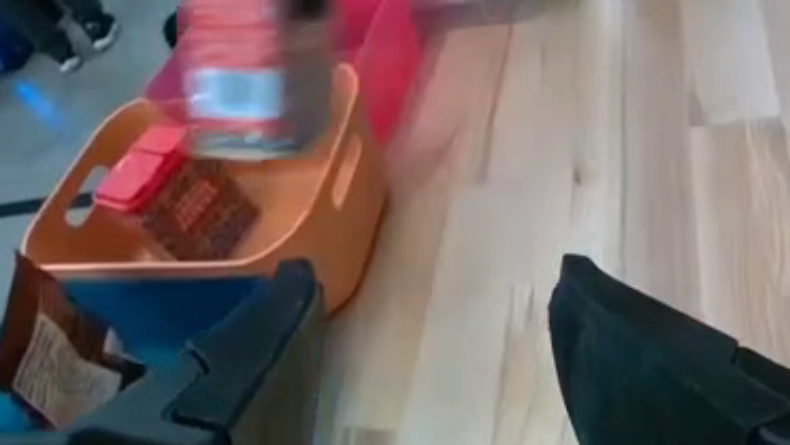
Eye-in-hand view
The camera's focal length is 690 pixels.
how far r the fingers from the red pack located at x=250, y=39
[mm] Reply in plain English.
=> The Euclidean distance from the gripper fingertips to the red pack located at x=250, y=39 is 156 millimeters.
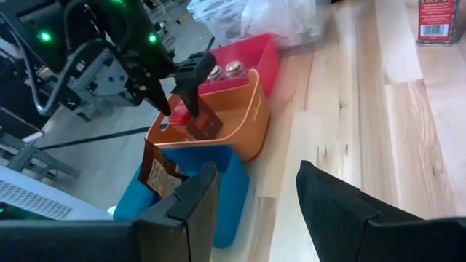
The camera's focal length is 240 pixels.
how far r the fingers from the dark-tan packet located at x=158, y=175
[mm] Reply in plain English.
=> The Euclidean distance from the gripper fingertips to the dark-tan packet located at x=158, y=175 is 242 millimeters.
